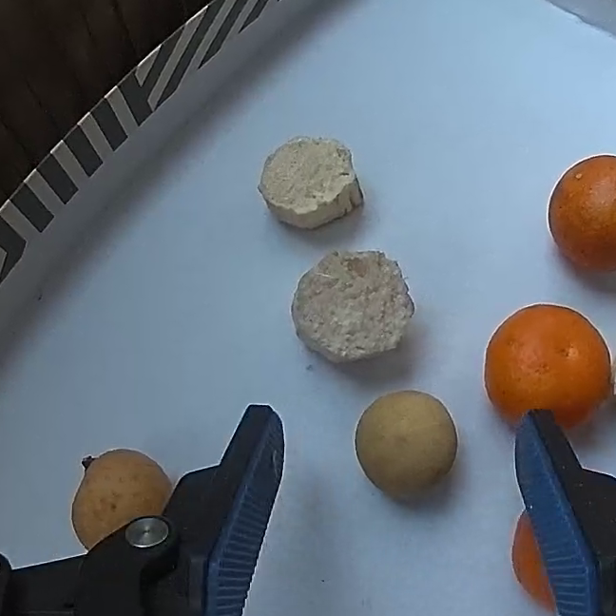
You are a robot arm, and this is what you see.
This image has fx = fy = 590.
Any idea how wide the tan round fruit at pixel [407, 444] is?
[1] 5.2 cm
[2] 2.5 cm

2

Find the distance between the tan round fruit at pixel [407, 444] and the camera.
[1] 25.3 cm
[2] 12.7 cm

2

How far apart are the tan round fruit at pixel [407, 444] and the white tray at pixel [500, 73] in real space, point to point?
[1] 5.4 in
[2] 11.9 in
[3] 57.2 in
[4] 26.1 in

1

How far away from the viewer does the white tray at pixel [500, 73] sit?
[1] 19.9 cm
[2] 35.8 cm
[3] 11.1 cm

1

